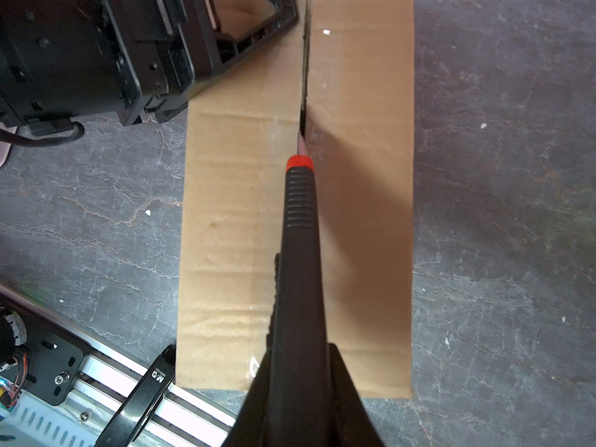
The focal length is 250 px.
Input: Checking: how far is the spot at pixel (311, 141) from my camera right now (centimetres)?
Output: I'd say 14.2 centimetres.
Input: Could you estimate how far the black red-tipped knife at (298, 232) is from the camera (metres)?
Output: 0.083 metres, roughly.
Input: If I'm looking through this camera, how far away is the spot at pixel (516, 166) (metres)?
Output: Estimated at 0.302 metres.
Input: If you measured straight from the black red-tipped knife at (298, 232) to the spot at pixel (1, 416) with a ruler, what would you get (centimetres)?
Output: Straight line: 46.7 centimetres.
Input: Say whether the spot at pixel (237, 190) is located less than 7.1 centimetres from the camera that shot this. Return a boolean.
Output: false
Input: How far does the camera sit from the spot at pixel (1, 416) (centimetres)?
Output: Depth: 30.4 centimetres.
